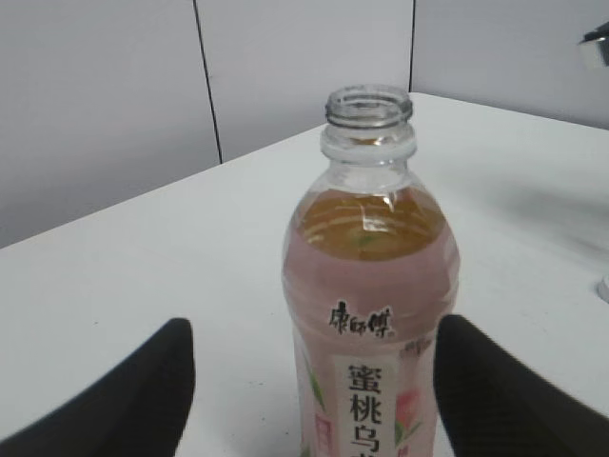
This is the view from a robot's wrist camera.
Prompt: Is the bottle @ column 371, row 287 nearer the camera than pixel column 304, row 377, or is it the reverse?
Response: It looks like the bottle @ column 371, row 287 is nearer.

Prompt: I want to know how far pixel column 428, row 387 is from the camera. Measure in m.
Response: Estimated at 0.172 metres.

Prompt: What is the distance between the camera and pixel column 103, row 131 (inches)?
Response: Around 23.3 inches.

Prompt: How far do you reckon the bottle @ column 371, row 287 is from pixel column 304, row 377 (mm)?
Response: Roughly 60 millimetres.

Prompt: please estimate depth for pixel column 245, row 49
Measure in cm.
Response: Around 66.8 centimetres.

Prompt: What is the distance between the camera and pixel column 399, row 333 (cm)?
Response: The depth is 15.0 centimetres.

